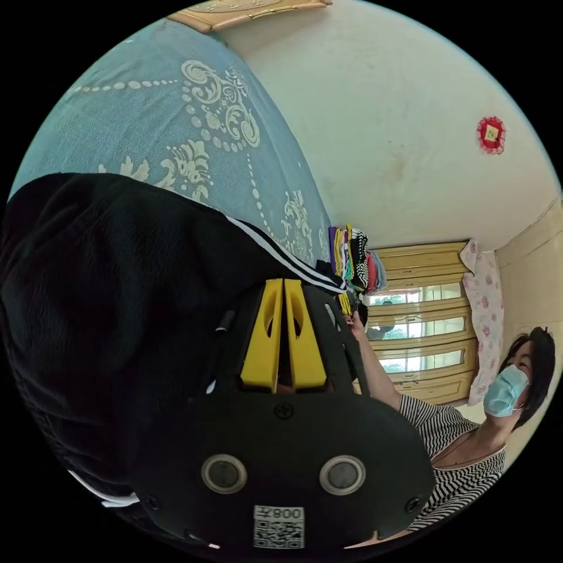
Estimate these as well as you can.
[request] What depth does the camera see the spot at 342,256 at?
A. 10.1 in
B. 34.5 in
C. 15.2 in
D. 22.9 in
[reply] B. 34.5 in
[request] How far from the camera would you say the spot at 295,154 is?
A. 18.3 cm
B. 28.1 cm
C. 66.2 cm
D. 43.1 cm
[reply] D. 43.1 cm
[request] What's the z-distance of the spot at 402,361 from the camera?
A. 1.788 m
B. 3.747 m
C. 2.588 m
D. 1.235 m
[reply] D. 1.235 m
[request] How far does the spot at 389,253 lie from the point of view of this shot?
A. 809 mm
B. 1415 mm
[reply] B. 1415 mm
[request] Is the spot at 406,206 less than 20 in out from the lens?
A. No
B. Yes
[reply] A. No
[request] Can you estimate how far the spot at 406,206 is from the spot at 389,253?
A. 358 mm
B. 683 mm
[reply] B. 683 mm
